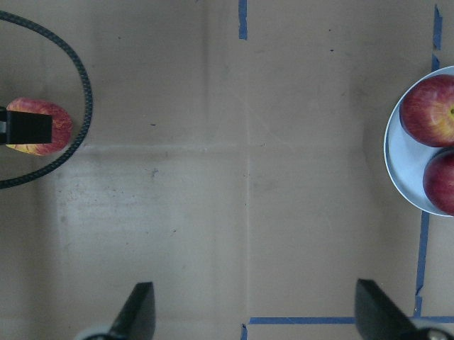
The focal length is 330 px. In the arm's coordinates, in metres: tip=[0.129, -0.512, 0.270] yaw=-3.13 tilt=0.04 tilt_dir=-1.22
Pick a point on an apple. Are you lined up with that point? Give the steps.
Apple: at (426, 110)
Going straight down, the gripper lands at: (242, 200)
Gap right in the image ~ 0.194 m
Gap up in the image ~ 0.104 m
Image right, in the arm's axes = (cos(yaw), sin(yaw)) = (cos(-3.13), sin(-3.13)) = (-1.000, -0.012)
Image up, in the arm's axes = (-sin(yaw), cos(yaw)) = (0.012, -1.000)
Move = gap right * image right + gap up * image up = 0.194 * (-1.000, -0.012) + 0.104 * (0.012, -1.000) = (-0.193, -0.106) m
Goal = tip + move = (0.129, -0.512) + (-0.193, -0.106) = (-0.064, -0.618) m
Length of the move = sqrt((-0.193)**2 + (-0.106)**2) = 0.220 m
Lined up (within 0.02 m)? 0.220 >= 0.02, so no
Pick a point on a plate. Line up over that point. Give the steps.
Plate: at (407, 157)
Going straight down, the gripper lands at: (242, 200)
Gap right in the image ~ 0.208 m
Gap up in the image ~ 0.052 m
Image right, in the arm's axes = (cos(yaw), sin(yaw)) = (cos(-3.13), sin(-3.13)) = (-1.000, -0.012)
Image up, in the arm's axes = (-sin(yaw), cos(yaw)) = (0.012, -1.000)
Move = gap right * image right + gap up * image up = 0.208 * (-1.000, -0.012) + 0.052 * (0.012, -1.000) = (-0.207, -0.054) m
Goal = tip + move = (0.129, -0.512) + (-0.207, -0.054) = (-0.078, -0.566) m
Length of the move = sqrt((-0.207)**2 + (-0.054)**2) = 0.214 m
Lined up to begin with (within 0.02 m)? 0.214 >= 0.02, so no
